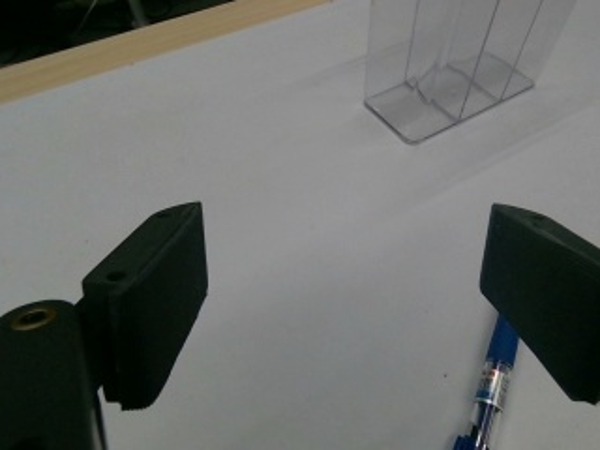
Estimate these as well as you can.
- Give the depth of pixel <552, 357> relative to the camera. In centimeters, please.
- 8.2 centimeters
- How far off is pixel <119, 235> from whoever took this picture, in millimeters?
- 248 millimeters
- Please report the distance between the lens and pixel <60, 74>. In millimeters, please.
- 390 millimeters
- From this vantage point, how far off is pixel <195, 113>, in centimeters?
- 31.1 centimeters
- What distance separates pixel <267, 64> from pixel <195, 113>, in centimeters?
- 7.9 centimeters
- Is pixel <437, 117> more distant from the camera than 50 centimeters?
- no
